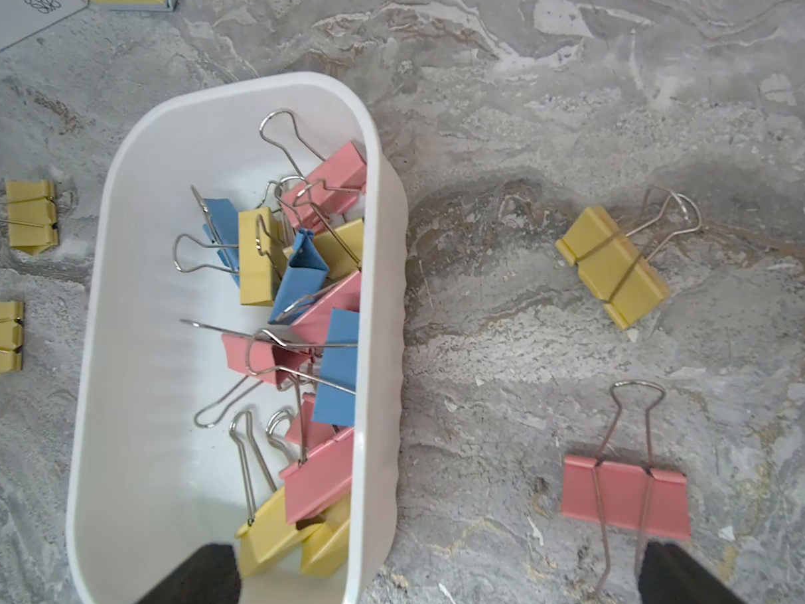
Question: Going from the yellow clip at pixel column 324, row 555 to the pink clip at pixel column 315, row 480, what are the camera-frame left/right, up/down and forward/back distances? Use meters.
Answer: 0.003 m left / 0.037 m up / 0.004 m back.

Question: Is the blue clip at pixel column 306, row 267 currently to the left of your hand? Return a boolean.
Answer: True

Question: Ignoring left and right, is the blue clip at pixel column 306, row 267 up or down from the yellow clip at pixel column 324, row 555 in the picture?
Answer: Up.

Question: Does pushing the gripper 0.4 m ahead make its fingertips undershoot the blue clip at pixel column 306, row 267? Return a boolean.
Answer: False

